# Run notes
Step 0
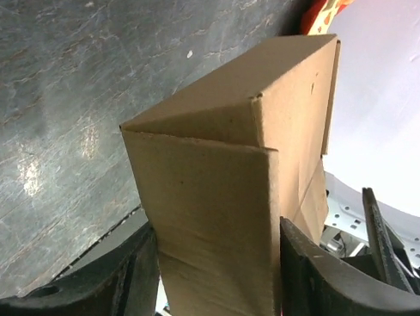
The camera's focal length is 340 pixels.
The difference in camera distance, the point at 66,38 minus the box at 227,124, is 5.4 cm.
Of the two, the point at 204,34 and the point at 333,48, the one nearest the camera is the point at 333,48.
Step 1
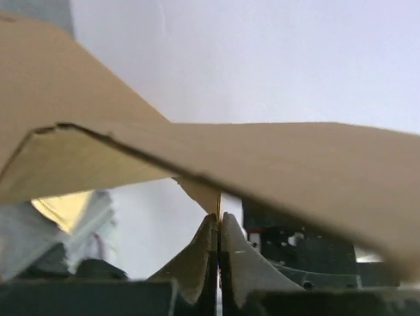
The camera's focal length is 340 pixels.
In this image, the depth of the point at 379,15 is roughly 59.6 cm.
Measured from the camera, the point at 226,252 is 9.6 cm away.
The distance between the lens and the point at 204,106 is 70.1 cm.
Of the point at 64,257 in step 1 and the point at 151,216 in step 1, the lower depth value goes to the point at 64,257 in step 1.
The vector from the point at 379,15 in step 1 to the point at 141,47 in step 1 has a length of 44.9 cm.
